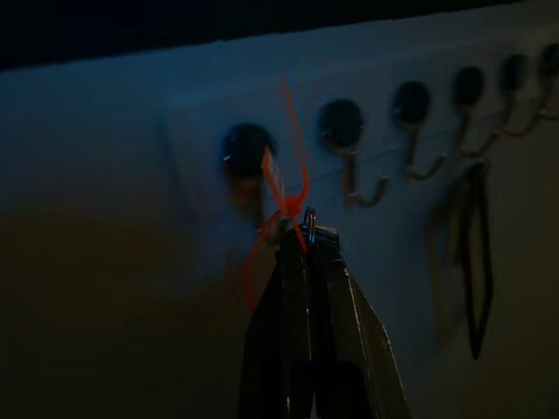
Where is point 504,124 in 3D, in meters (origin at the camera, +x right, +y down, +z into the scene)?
(0.115, -0.044, 0.173)

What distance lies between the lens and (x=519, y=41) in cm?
15.8

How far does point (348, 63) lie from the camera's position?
0.12 m

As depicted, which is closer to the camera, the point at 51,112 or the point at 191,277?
the point at 51,112

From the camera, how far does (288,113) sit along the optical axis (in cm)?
11.4

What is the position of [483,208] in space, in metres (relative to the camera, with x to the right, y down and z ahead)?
(0.113, -0.002, 0.189)

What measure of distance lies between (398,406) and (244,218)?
0.07 metres

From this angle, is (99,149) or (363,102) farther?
(363,102)

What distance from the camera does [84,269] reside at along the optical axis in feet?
0.31

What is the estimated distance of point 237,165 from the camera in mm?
109

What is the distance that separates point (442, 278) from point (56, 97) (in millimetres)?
191

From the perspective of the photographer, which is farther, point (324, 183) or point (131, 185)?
point (324, 183)

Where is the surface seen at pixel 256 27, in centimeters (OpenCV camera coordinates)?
(-0.6, -5.4, 10.2)

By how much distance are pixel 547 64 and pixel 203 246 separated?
190mm

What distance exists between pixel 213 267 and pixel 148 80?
58 millimetres

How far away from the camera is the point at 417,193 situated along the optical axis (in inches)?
6.28

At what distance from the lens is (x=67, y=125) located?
0.283 ft

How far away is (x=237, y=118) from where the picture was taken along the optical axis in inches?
4.16

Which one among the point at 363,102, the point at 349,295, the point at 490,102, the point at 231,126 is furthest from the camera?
the point at 490,102

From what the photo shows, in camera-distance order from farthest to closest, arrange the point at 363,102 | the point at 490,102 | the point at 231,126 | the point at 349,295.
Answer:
the point at 490,102, the point at 363,102, the point at 231,126, the point at 349,295

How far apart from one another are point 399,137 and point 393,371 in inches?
4.02

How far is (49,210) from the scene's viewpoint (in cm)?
9.0

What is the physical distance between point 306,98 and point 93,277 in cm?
8.4
